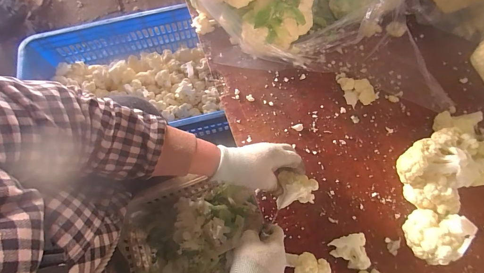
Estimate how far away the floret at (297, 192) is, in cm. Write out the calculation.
Opposite edges: (279, 183), (318, 183)
Real size ≈ 6.4 cm
Size in pixels = 318 − 279 = 39 px
Focal length ≈ 260 px
Distance = focal length × real size / size in pixels = 260 × 6.4 / 39 = 42.7 cm
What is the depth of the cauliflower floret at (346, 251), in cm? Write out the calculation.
Opposite edges: (329, 253), (365, 245)
Real size ≈ 5.6 cm
Size in pixels = √((365 − 329)² + (253 − 245)²) = 37 px
Distance = focal length × real size / size in pixels = 260 × 5.6 / 37 = 39.4 cm
